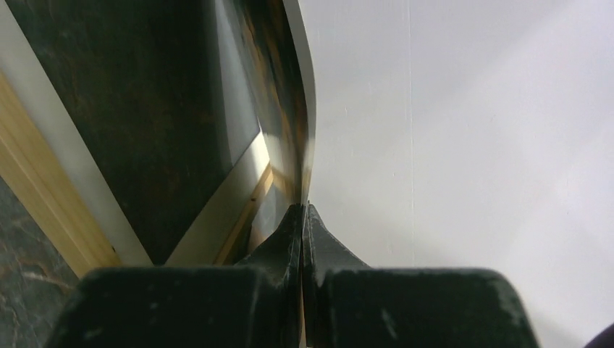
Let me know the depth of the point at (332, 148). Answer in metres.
0.689 metres
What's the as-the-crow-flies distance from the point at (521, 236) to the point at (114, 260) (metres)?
0.734 metres
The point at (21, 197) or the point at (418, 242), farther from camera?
the point at (418, 242)
